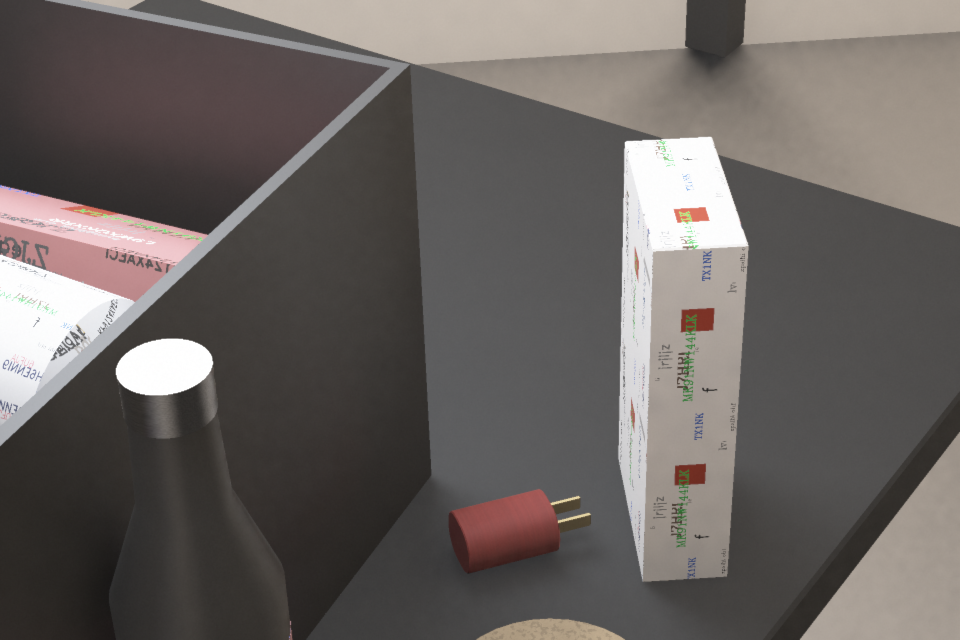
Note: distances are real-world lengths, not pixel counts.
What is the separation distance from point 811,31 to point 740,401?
2.489m

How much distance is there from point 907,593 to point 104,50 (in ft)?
5.069

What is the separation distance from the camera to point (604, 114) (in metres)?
3.140

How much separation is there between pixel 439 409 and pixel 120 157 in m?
0.204

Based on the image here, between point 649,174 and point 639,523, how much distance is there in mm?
160

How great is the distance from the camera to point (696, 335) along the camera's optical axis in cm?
76.7

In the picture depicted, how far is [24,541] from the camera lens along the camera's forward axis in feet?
1.978

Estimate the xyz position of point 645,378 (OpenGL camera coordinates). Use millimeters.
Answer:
(69, -25, -790)

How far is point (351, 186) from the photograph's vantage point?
760 mm

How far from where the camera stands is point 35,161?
90.3 cm

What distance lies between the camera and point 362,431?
2.702ft

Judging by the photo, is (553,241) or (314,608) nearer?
(314,608)

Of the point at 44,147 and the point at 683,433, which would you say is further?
the point at 44,147

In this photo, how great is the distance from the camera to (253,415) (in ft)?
2.385

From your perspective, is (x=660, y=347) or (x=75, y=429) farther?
(x=660, y=347)

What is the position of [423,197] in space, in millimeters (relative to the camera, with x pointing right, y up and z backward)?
(-34, 73, -1124)

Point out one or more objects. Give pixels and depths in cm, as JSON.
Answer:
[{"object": "plug", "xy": [510, 529], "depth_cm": 84.1}]

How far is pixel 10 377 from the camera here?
0.654 m
